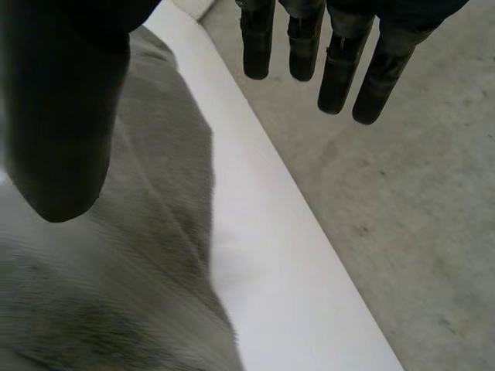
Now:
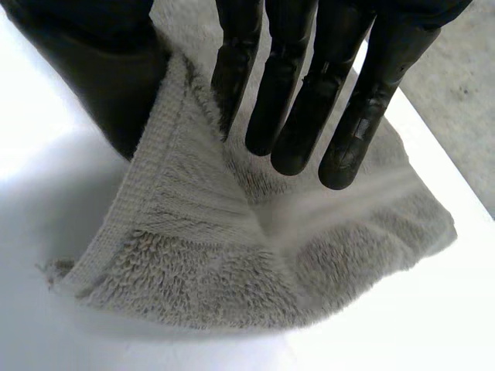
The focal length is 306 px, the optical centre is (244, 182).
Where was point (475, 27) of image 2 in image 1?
[368, 180]
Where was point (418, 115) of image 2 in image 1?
[329, 244]
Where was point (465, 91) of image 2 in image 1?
[365, 229]
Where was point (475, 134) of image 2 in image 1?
[374, 267]
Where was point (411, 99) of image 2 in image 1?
[325, 229]
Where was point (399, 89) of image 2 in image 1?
[315, 219]
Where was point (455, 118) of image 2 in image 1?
[358, 251]
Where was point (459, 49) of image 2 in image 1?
[359, 195]
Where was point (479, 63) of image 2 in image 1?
[373, 208]
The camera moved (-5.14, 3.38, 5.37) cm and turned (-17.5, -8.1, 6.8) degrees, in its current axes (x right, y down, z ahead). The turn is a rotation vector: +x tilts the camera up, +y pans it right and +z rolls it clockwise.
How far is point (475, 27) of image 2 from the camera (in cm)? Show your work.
In image 1: (368, 180)
Lens distortion: small
With the camera's turn undone = (368, 180) rotated by (17.5, 8.1, -6.8) degrees = (424, 59)
Parallax in x = 424 − 475 = -51 px
Pixels from centre = 424 − 244 = 180 px
Depth = (focal length × move right − pixels from centre × move ahead) ÷ parallax = (306 × (-5.14) − 180 × 5.37) ÷ (-51) = (-1572.84 − 966.6) ÷ (-51) = -2539.44 ÷ (-51) = 49.8 cm
